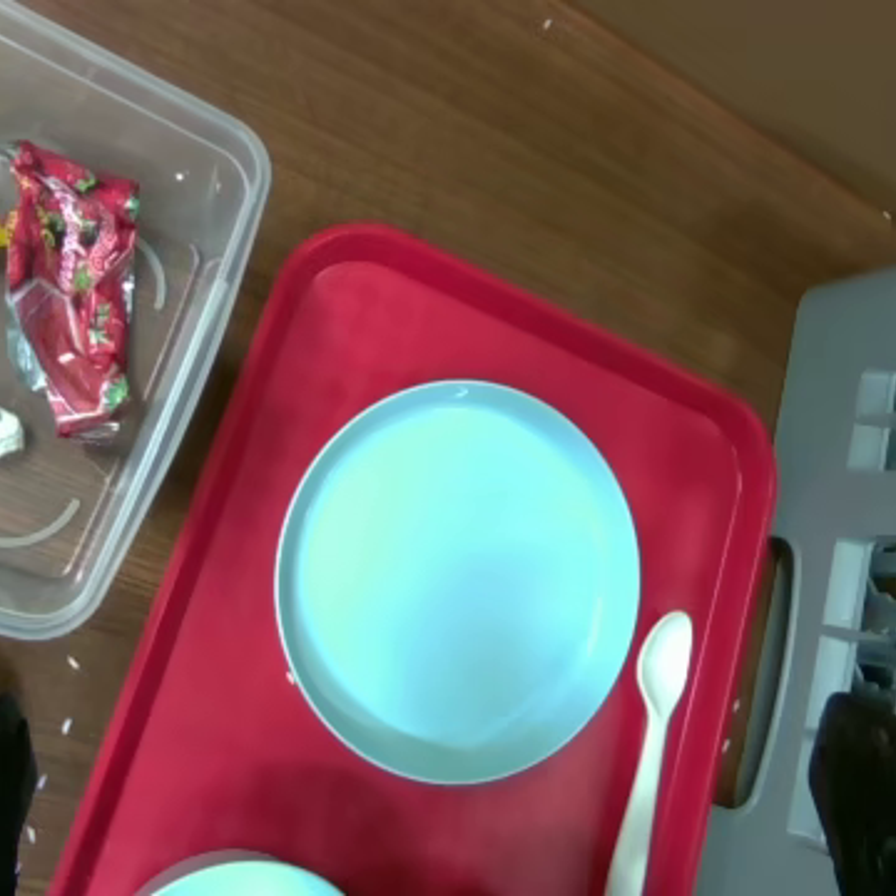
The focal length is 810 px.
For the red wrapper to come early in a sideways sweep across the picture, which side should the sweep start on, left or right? left
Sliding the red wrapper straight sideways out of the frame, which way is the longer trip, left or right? right
